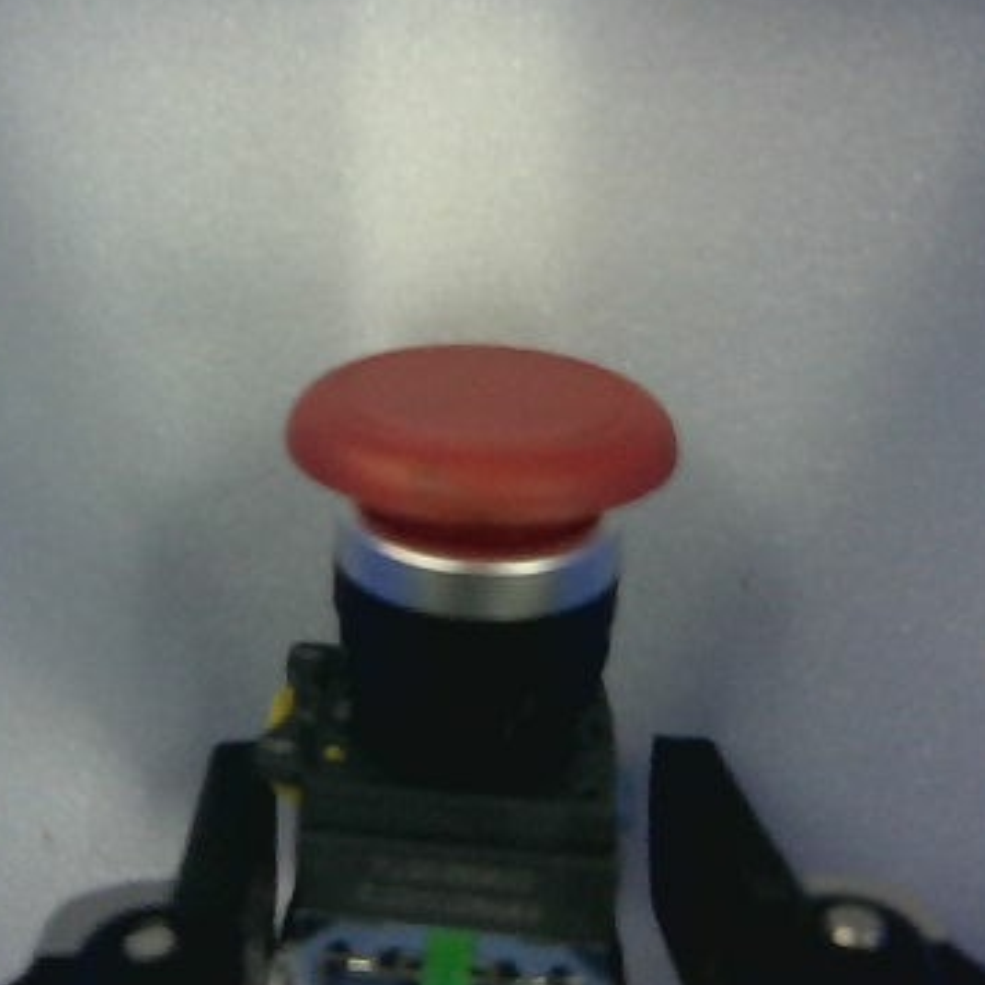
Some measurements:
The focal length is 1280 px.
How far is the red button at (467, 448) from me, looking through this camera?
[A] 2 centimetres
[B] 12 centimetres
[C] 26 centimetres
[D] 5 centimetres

B

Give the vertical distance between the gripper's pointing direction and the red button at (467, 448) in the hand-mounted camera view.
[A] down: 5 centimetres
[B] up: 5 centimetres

B

